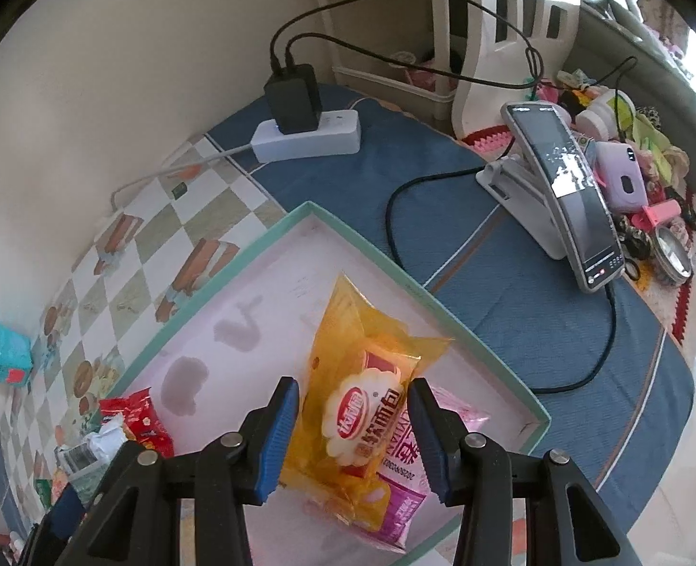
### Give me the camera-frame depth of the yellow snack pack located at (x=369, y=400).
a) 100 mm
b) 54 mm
a

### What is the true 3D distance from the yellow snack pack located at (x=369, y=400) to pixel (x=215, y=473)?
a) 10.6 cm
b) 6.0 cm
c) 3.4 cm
b

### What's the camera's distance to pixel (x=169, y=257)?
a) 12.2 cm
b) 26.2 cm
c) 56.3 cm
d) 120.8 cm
b

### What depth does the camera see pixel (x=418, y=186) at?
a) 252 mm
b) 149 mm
a

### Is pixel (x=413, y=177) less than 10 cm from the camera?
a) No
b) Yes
a

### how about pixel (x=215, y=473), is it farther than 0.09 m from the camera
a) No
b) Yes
a

